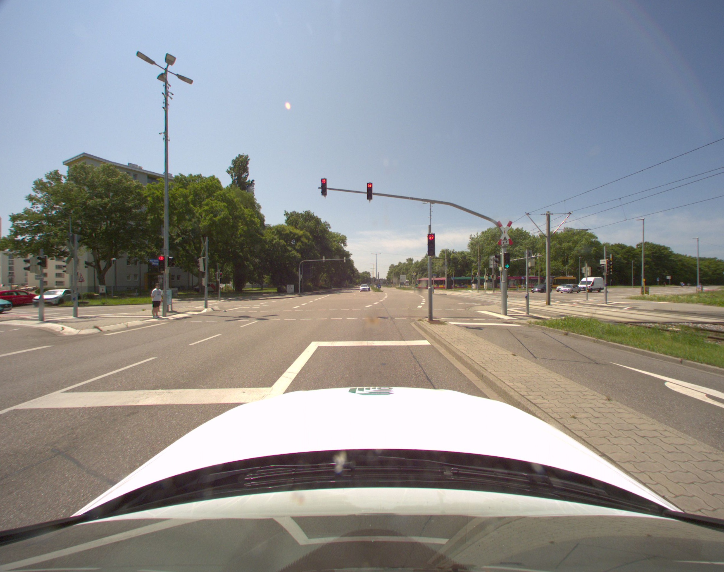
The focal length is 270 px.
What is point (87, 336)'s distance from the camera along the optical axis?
899 centimetres

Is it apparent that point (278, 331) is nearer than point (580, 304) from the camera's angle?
Yes

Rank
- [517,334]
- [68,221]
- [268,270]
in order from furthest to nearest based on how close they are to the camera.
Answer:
1. [268,270]
2. [68,221]
3. [517,334]

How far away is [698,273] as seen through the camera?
43.0m

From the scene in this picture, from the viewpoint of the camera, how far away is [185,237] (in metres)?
37.8

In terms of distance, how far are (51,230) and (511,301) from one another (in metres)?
54.3

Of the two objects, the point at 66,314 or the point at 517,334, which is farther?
the point at 66,314

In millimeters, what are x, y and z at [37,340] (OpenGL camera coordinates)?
(-10141, -1709, -8324)

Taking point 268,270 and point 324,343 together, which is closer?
point 324,343

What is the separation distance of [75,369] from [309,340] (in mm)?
4628

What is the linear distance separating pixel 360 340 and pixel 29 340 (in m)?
10.4

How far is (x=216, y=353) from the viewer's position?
20.3ft

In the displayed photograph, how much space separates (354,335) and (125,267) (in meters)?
60.5

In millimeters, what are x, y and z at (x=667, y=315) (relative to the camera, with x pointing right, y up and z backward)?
(15252, -1563, -13760)

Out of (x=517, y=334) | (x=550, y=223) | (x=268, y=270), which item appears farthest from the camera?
(x=268, y=270)

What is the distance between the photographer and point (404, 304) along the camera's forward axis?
774 inches

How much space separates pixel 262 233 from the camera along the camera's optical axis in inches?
1671

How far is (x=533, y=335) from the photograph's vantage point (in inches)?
319

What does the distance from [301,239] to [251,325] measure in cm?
3687

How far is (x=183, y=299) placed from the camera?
105 ft

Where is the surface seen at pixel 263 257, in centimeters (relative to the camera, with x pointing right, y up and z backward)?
(-1765, 446, -4615)

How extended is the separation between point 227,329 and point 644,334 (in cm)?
1293

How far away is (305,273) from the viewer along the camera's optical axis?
168ft
